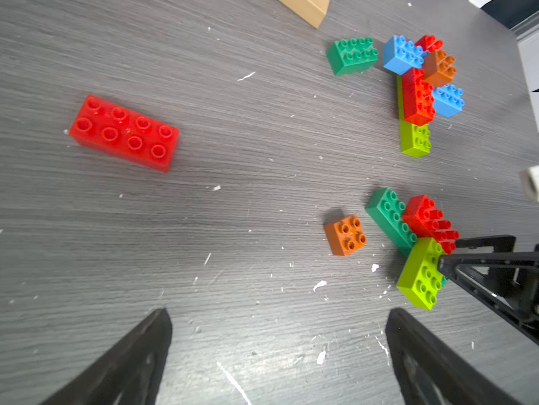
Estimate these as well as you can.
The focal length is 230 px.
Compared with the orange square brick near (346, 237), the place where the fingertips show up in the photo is lower.
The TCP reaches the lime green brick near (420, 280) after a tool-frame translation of 148 millimeters to the right, 89 millimeters down and 106 millimeters forward.
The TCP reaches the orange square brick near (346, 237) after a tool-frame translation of 72 millimeters to the right, 50 millimeters down and 122 millimeters forward.
